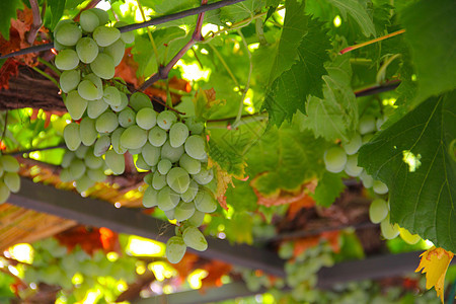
The physical length of the single grape at column 72, row 136 comes to roughly 0.023 m.
In camera coordinates, the single grape at column 72, row 136 has a depth of 0.644 m.
For the green grape at column 75, row 104, the width is 0.017 m.
